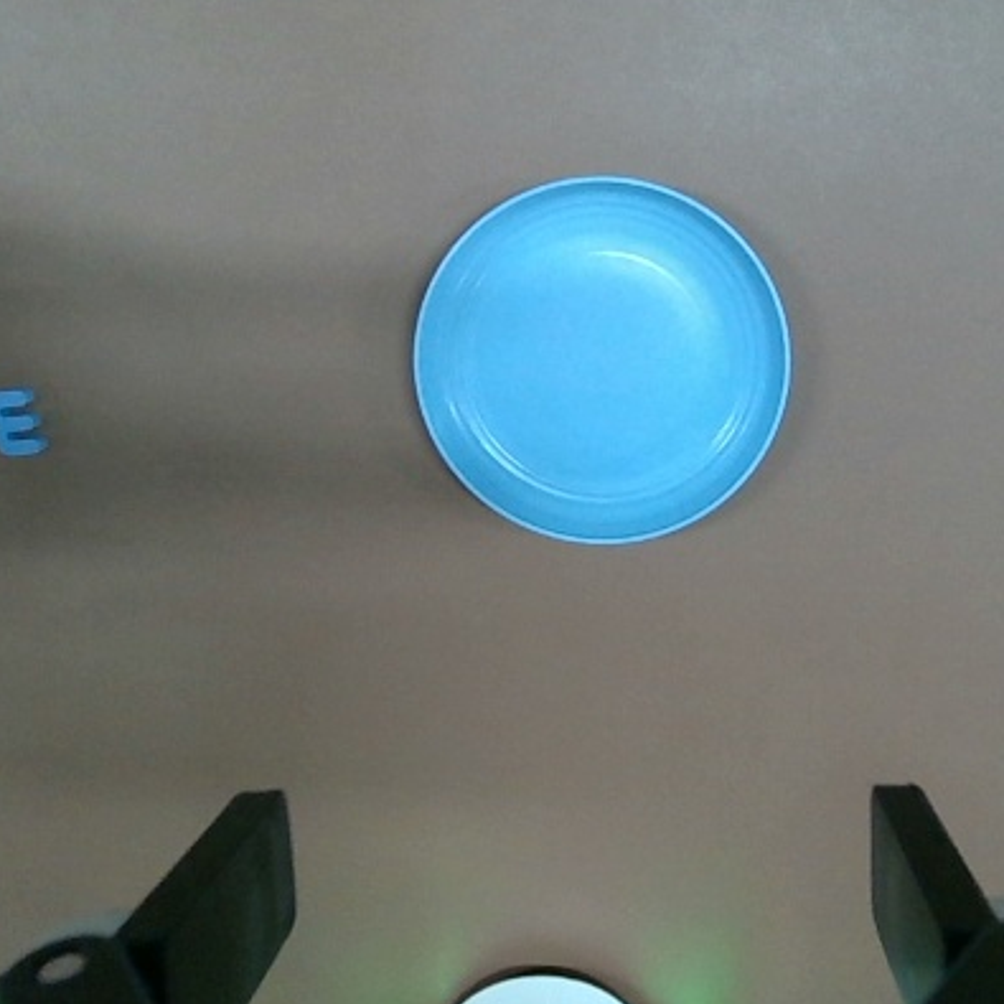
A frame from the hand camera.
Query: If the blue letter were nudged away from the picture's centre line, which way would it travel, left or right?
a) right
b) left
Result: b
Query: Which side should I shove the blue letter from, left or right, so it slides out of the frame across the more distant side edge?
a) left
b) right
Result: a
